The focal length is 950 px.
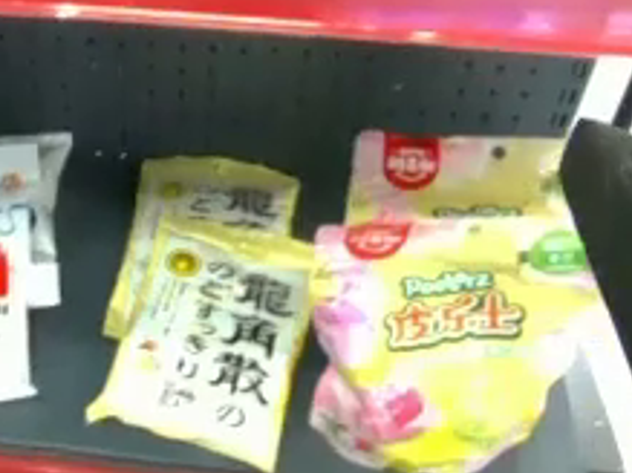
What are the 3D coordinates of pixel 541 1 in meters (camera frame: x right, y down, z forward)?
(0.078, -0.084, 0.357)

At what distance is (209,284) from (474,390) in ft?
0.693

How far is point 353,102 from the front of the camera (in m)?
0.800

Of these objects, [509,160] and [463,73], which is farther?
[463,73]

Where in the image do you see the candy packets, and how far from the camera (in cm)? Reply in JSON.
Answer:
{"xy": [212, 315], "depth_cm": 71.4}

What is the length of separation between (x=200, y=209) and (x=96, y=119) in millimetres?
124

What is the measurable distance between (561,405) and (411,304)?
0.211 meters

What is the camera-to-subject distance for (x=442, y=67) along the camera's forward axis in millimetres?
777

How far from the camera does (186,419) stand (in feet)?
2.170

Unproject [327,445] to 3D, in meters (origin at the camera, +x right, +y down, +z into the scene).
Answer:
(0.006, 0.146, 0.683)

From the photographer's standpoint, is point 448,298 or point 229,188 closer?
point 448,298

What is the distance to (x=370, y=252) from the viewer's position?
572 millimetres

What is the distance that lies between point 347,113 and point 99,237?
0.230 meters

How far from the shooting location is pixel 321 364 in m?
0.723

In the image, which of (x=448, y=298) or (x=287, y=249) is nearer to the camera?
(x=448, y=298)

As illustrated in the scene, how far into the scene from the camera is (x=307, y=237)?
0.808 metres

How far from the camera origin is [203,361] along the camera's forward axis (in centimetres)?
68.9

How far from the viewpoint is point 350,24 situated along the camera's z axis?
355 mm
